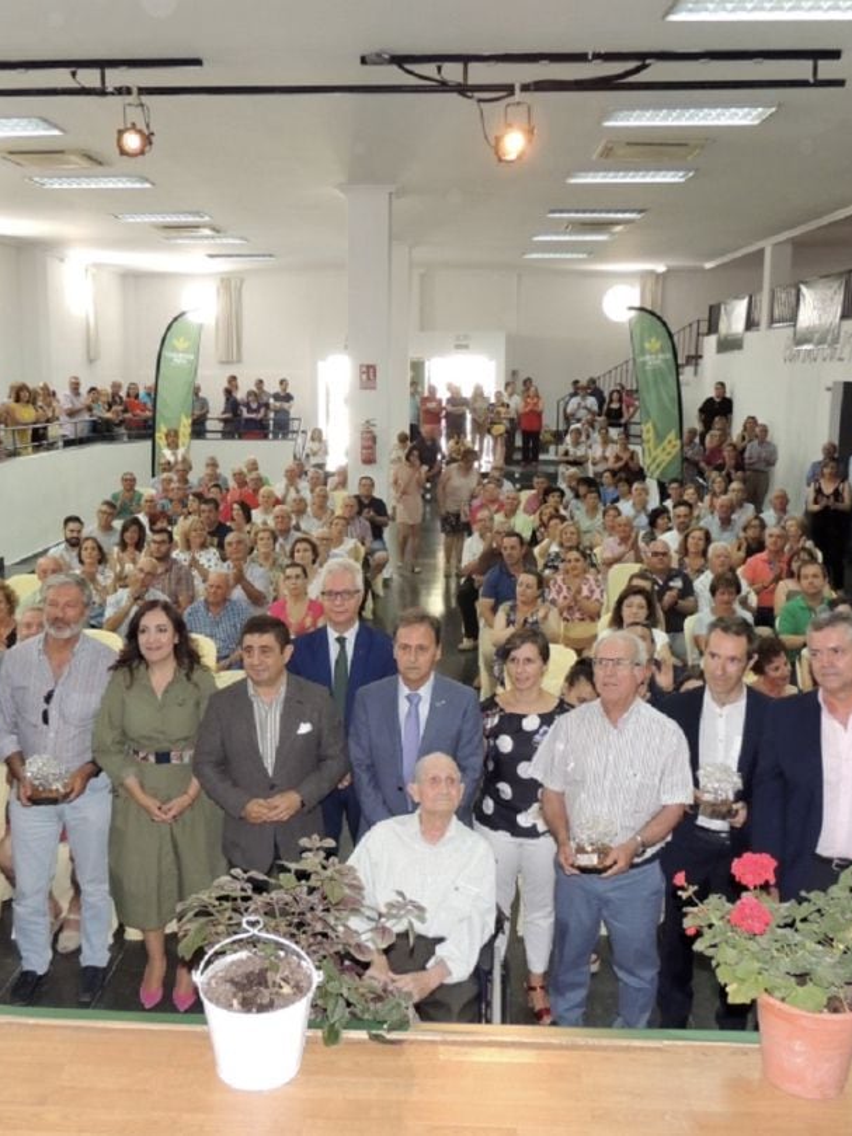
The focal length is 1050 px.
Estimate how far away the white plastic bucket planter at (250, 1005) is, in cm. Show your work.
Edge pixels: (250, 919), (250, 1092)
True span: about 30.2 cm
Apparent span = 1092 - 919 = 173 px
Depth = focal length * true span / apparent span = 1050 * 30.2 / 173 = 183.3 cm
